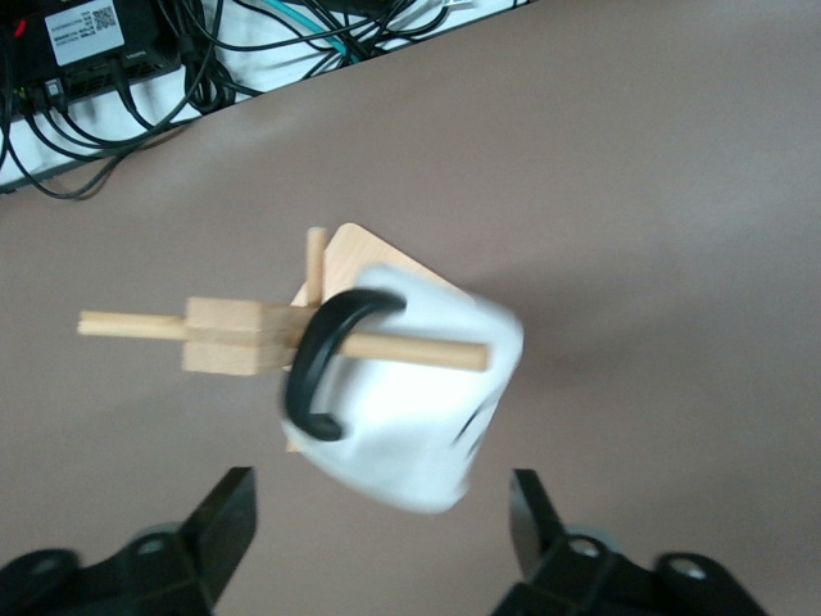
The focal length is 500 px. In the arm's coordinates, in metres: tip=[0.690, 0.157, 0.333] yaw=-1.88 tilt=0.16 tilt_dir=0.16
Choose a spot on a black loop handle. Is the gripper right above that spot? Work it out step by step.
Black loop handle: pixel (327, 366)
Going straight down, the gripper lands at: (399, 465)
Error right in the picture ≈ -0.023 m
Error up in the picture ≈ 0.044 m
Picture right, in the arm's axes = (cos(yaw), sin(yaw)) = (cos(-1.88), sin(-1.88)) = (-0.304, -0.953)
Picture up, in the arm's axes = (-sin(yaw), cos(yaw)) = (0.953, -0.304)
Move = error right × picture right + error up × picture up = -0.023 × (-0.304, -0.953) + 0.044 × (0.953, -0.304) = (0.049, 0.009) m
Goal = tip + move = (0.690, 0.157) + (0.049, 0.009) = (0.739, 0.166) m
Distance to move = √(0.049² + 0.009²) = 0.050 m
Lined up (within 0.02 m)? 0.050 ≥ 0.02, so no
